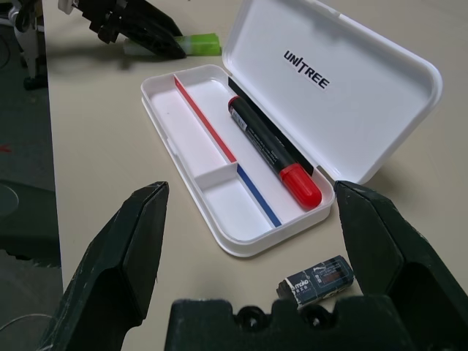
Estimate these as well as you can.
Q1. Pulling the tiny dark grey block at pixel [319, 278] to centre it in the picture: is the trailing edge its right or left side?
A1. right

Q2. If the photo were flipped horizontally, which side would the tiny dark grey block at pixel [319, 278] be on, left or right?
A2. left

